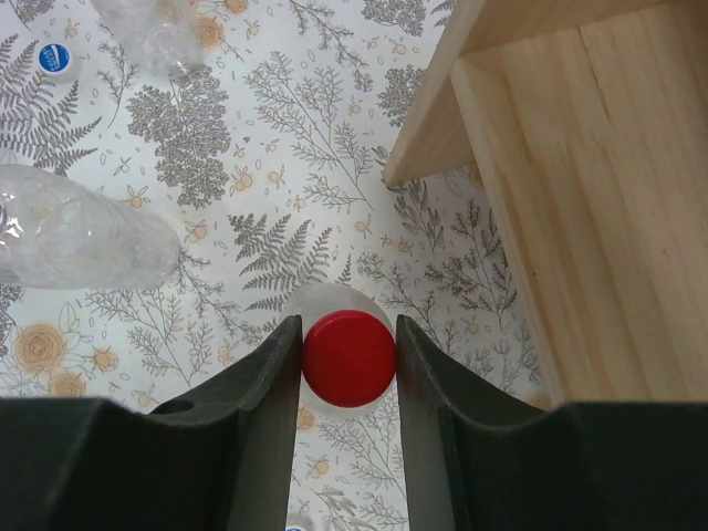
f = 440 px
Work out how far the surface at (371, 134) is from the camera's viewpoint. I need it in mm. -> about 393mm
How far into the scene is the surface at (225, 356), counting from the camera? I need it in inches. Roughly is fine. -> about 15in
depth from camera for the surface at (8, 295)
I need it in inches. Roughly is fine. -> about 14in
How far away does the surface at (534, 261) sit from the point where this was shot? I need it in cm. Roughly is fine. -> about 17cm
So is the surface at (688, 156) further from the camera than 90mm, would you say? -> yes
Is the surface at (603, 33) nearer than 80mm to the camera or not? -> no
